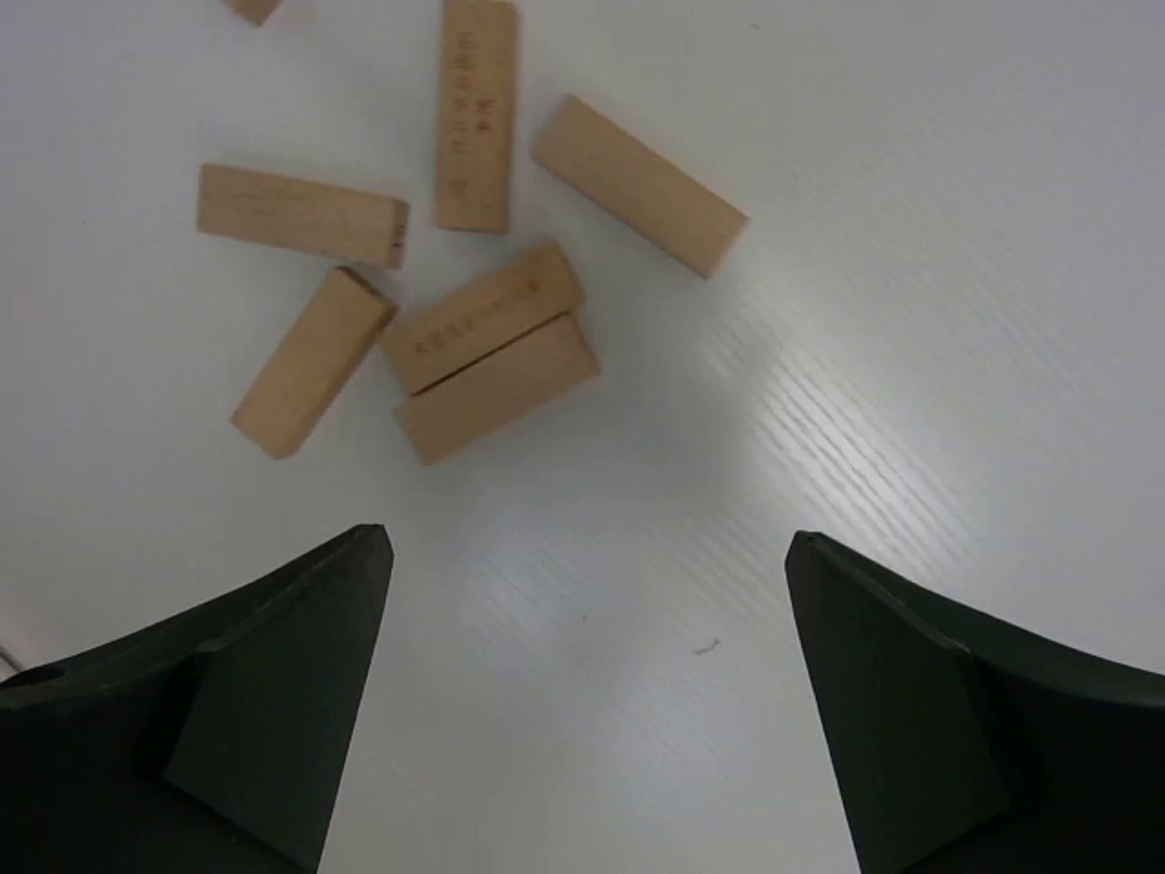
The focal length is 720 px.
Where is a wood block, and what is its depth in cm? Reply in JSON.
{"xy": [585, 146], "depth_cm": 24.2}
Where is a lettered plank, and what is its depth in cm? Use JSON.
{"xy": [516, 299], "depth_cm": 25.3}
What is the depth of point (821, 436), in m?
0.263
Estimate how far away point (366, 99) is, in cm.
25.9
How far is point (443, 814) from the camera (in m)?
0.308
